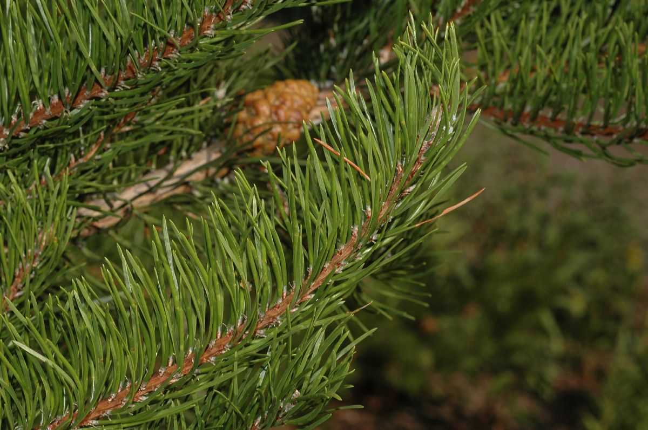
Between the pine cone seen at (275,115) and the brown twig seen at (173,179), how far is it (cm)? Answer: about 5.3 cm
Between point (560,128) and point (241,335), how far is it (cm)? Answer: about 18.5 cm
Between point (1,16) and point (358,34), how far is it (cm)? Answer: about 15.9 cm
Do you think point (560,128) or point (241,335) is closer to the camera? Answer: point (241,335)
